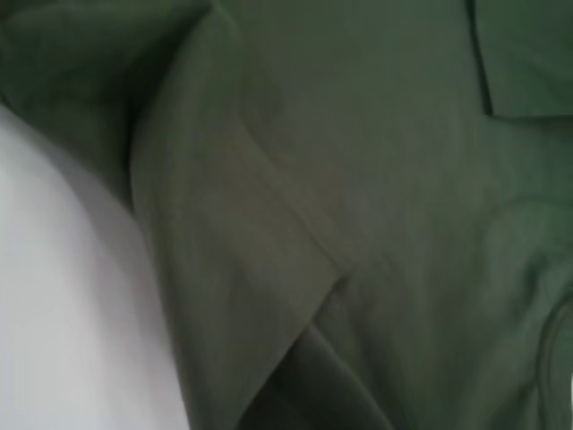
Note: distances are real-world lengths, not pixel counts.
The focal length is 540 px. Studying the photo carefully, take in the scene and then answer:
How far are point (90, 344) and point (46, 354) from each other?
0.61 inches

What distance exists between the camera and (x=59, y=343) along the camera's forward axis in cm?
20.0

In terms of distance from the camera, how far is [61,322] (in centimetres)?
20.3

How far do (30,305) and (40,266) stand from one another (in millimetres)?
15

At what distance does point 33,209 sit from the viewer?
209mm

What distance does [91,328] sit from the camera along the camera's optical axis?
0.681 feet

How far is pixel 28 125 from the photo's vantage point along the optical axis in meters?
0.217

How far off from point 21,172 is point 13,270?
3.8 centimetres

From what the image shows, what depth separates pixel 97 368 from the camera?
0.204 m

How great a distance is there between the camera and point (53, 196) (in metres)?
0.214

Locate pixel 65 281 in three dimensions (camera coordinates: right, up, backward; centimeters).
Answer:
(-8.1, -2.4, -20.7)

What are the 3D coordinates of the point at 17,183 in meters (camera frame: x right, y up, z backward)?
(-0.100, 0.013, -0.209)

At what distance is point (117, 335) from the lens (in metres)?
0.212

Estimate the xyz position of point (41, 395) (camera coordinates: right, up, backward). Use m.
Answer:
(-0.083, -0.062, -0.193)

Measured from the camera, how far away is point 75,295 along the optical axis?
0.682ft
